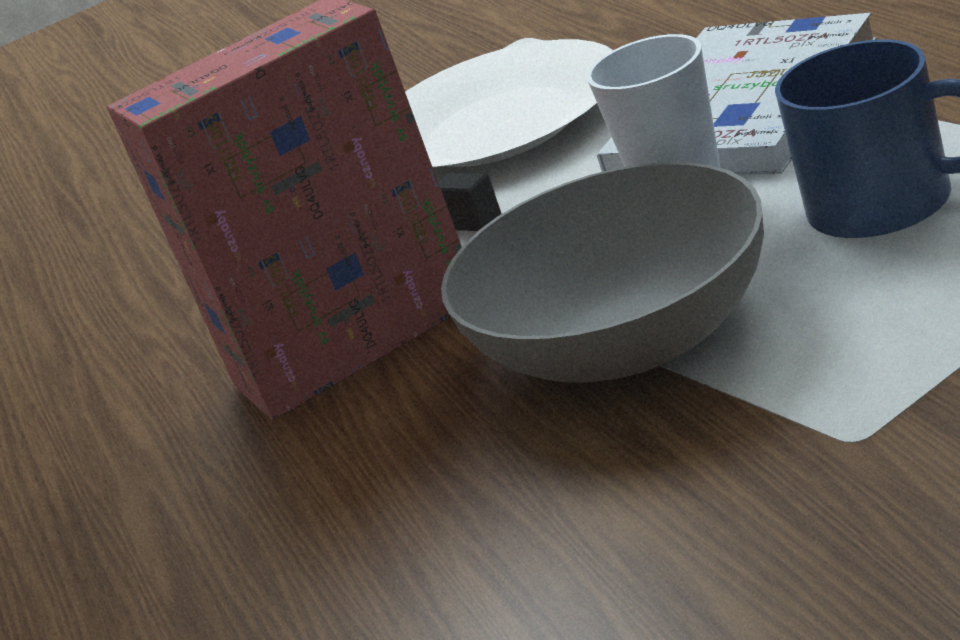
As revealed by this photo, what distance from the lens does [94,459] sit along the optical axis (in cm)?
109.2

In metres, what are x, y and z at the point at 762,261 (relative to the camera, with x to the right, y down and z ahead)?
(0.169, -0.035, 1.039)

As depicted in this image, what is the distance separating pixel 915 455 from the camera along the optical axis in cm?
83.7

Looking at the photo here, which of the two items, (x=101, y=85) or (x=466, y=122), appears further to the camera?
(x=101, y=85)

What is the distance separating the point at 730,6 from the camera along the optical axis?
1404 millimetres

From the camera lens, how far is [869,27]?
1253mm

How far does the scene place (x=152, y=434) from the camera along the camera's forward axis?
1.096m

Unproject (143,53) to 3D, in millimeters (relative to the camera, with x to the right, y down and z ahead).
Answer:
(-350, -277, 1803)

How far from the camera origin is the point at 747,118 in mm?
1165

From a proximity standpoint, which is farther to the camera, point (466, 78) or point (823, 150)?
point (466, 78)

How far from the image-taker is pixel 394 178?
3.458ft

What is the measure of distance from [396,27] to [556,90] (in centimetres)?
31.3

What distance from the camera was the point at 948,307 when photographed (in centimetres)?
93.5

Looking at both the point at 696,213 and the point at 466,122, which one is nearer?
the point at 696,213

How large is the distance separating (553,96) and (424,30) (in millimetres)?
280

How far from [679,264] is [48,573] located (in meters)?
0.412

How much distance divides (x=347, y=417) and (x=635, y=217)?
0.705 ft

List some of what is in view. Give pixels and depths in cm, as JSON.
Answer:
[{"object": "box", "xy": [296, 200], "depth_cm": 102.6}, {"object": "cup", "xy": [658, 105], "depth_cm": 104.9}]
